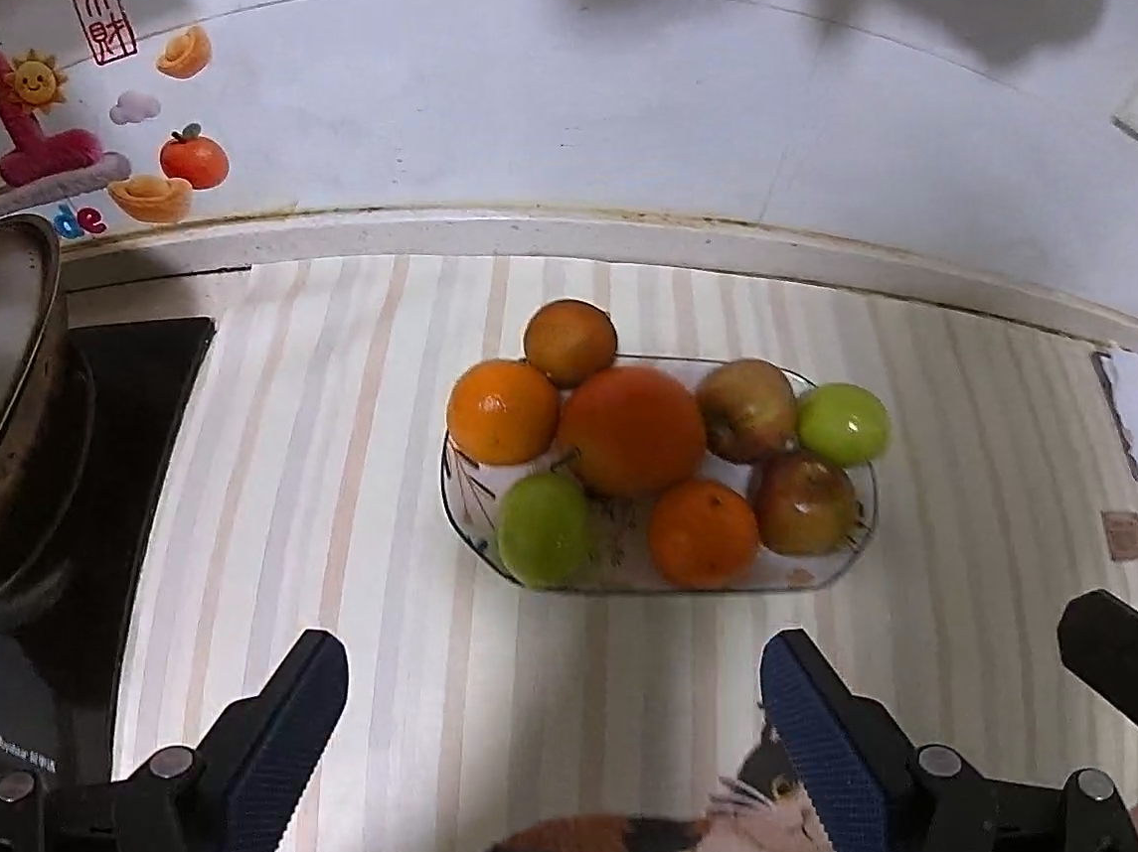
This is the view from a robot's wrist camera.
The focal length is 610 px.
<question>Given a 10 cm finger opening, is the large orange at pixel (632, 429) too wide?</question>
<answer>No.</answer>
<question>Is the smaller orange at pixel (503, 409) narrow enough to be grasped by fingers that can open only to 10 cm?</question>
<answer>Yes.</answer>
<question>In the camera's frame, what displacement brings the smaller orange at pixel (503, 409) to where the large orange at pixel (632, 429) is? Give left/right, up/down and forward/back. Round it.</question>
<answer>Right by 7 cm / down by 1 cm / back by 1 cm.</answer>
